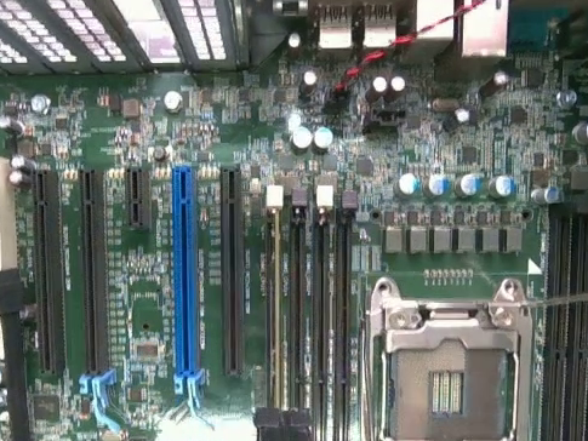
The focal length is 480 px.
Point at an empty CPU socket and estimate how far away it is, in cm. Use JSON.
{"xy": [447, 387], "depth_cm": 21.3}
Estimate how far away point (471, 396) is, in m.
0.213
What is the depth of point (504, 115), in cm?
20.7
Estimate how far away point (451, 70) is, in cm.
19.4
